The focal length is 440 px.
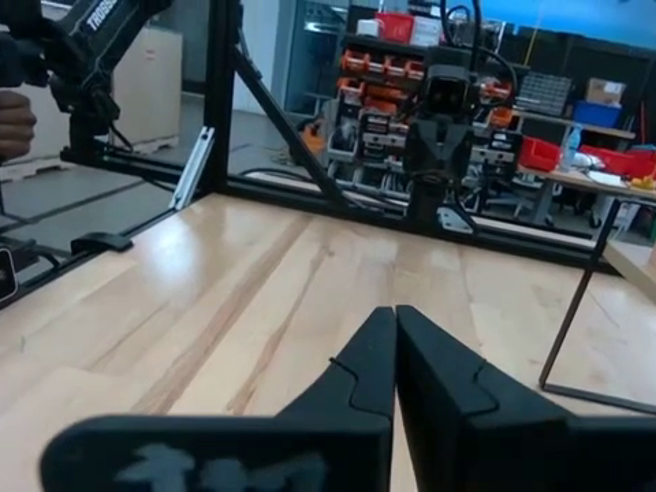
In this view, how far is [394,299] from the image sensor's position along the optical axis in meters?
0.501

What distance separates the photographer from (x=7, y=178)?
10.226ft

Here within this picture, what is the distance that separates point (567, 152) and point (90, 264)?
2.312 metres

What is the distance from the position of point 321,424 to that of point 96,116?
85.1 cm

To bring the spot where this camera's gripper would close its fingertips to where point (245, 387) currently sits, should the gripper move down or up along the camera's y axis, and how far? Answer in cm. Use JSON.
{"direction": "down", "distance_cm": 8.8}

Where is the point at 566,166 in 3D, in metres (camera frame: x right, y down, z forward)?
(1.226, -0.410, 2.196)

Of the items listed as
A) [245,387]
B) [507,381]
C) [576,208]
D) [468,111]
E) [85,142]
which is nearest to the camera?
[507,381]

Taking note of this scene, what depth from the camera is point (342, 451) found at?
0.035m

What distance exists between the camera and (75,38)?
2.188 feet

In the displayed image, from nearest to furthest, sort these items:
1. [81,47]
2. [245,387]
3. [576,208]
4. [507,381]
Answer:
1. [507,381]
2. [245,387]
3. [81,47]
4. [576,208]

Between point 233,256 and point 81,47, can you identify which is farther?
point 81,47

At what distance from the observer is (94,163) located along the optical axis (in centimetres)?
78.8

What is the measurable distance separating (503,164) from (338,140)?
1.955m

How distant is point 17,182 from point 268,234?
326.8 centimetres

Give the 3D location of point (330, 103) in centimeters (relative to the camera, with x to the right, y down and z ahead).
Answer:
(1.6, -84.3, 260.9)

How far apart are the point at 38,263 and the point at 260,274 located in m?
0.217

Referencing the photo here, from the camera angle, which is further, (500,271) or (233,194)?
(233,194)

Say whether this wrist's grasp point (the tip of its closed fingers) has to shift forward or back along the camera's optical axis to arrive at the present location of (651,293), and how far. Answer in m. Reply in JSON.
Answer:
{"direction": "forward", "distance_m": 0.150}

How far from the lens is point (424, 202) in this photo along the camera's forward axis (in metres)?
0.715

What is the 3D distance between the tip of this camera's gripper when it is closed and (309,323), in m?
0.329

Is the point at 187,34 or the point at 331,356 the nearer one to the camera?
the point at 331,356

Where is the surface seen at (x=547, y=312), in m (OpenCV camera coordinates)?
(0.270, 0.082, 0.527)

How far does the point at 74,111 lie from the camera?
0.749m

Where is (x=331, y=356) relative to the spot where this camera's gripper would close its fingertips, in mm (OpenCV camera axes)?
(-12, 78, 281)

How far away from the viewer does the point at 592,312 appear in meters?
0.546

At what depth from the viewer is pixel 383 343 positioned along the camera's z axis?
0.264 ft

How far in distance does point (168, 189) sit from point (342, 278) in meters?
0.377
